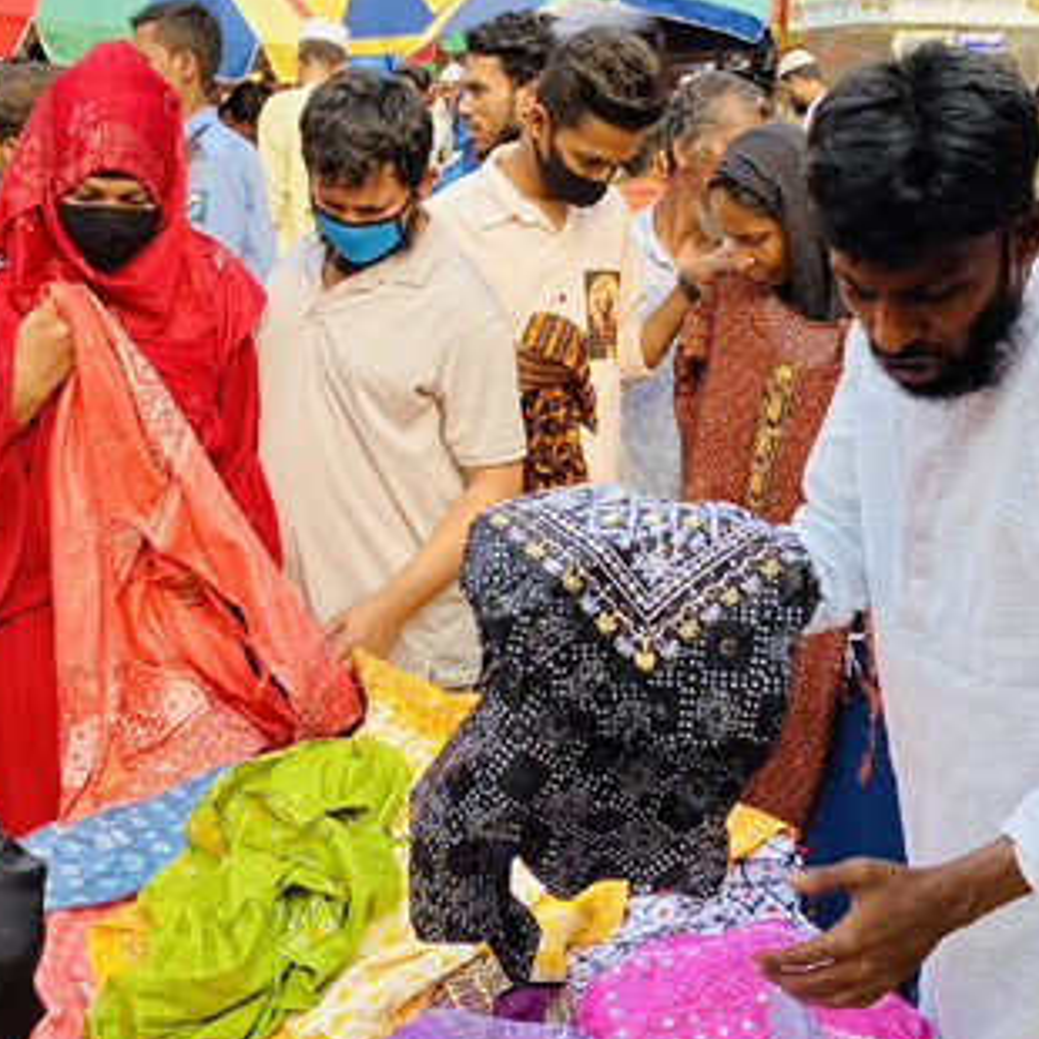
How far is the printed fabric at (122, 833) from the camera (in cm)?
266.2
